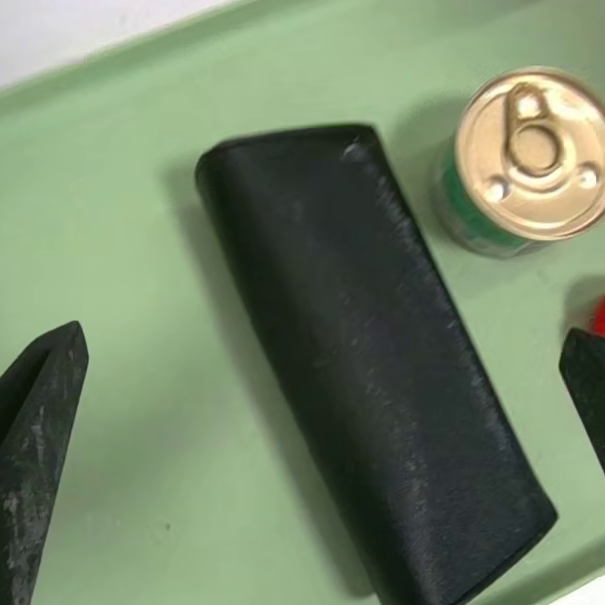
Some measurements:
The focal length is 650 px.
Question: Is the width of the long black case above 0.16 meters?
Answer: nope

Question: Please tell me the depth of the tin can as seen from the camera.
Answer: 0.239 meters

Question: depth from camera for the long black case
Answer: 0.222 meters

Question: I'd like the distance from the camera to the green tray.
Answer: 0.243 meters

